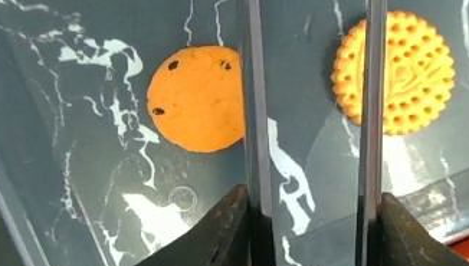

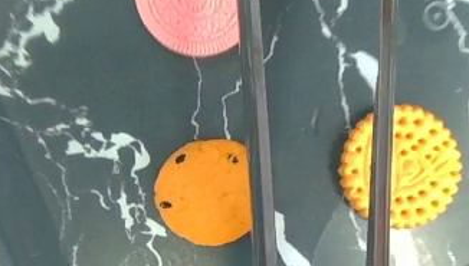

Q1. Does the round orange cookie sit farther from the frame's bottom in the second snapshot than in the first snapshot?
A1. no

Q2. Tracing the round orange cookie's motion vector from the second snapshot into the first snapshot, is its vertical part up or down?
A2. up

